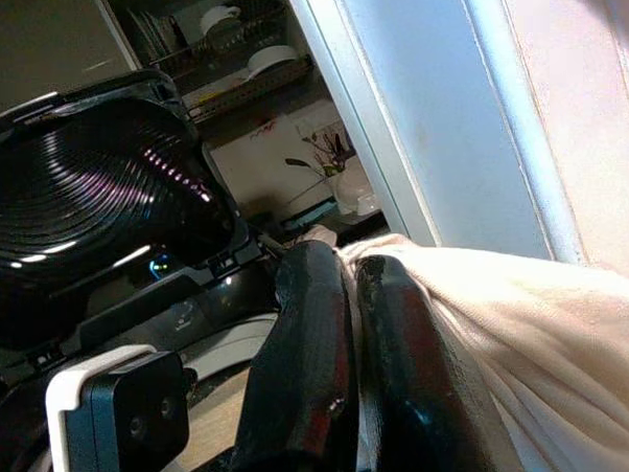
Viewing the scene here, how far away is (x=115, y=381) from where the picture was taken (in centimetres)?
14.2

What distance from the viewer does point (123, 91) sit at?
0.666m

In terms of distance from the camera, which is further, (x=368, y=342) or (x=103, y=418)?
(x=103, y=418)

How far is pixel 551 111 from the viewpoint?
227 millimetres

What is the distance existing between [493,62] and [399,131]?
122mm

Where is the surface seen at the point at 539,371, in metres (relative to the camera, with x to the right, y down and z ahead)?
(0.045, 0.027, 0.085)

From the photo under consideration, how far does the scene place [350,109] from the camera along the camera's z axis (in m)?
0.353

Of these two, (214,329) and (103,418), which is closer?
(103,418)

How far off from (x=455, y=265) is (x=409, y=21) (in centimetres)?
22.6

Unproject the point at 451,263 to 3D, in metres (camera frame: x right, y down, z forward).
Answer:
(0.032, 0.006, 0.096)

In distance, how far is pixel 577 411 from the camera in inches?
3.27

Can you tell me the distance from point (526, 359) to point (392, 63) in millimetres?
268

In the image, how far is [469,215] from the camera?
30.2cm

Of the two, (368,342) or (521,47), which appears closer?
(368,342)

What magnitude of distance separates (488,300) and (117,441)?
12.5 centimetres

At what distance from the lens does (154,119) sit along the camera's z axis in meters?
0.681

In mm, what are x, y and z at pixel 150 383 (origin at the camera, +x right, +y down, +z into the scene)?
(-59, 54, 153)

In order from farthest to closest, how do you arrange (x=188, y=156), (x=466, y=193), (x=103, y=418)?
(x=188, y=156) > (x=466, y=193) > (x=103, y=418)

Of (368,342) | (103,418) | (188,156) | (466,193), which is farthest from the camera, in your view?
(188,156)

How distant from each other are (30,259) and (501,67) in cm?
70.1

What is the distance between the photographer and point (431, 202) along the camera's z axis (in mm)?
345

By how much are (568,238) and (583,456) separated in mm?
187

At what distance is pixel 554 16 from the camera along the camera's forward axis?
0.220 m
